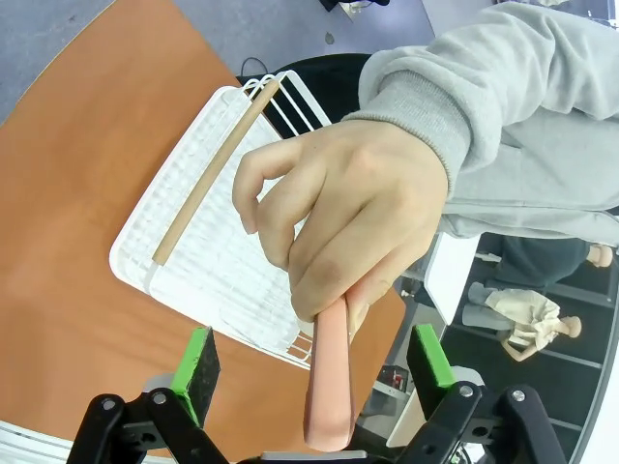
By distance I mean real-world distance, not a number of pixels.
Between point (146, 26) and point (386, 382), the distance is 238.1 cm.
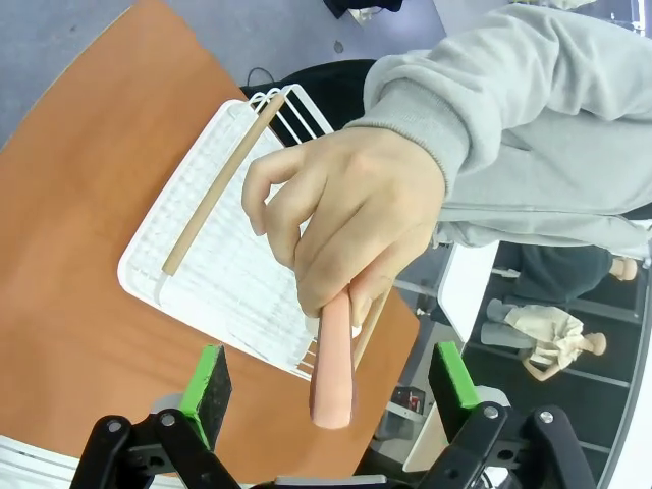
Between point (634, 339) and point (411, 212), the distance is 504.3 cm.
